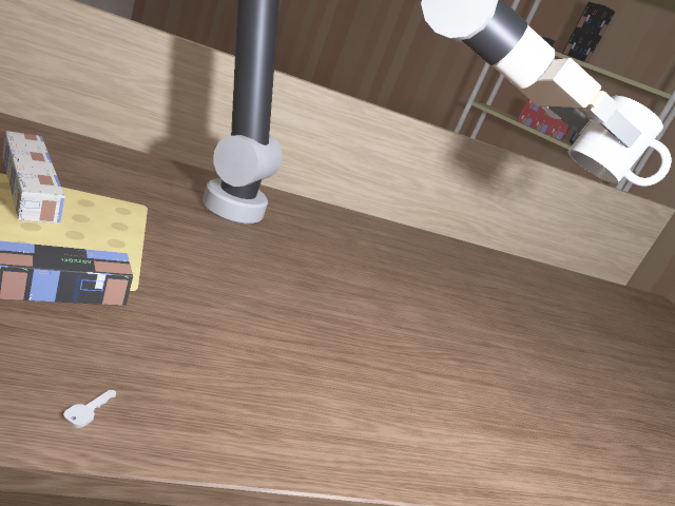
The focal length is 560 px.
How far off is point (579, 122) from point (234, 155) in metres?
0.481

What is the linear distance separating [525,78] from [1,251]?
583mm

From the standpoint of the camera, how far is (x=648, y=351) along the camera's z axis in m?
1.024

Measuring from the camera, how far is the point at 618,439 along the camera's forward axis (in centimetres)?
71.4

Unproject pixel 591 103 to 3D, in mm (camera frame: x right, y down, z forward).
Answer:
(279, -164, 617)

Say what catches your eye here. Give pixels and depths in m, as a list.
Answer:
- box (13, 271): 0.517 m
- mug (616, 151): 0.667 m
- key (85, 411): 0.446 m

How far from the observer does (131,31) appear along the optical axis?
101.6 cm

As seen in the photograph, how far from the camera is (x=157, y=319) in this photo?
58.8 cm

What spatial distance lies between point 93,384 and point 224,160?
446 mm

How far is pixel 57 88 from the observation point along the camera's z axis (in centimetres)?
103.8

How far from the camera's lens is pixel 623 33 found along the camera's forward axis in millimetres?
2302

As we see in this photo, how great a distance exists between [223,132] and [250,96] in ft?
1.099

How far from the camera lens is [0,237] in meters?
0.613

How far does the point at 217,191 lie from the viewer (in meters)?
0.865

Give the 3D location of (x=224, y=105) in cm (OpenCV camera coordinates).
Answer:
(-22.6, -29.3, 111.0)
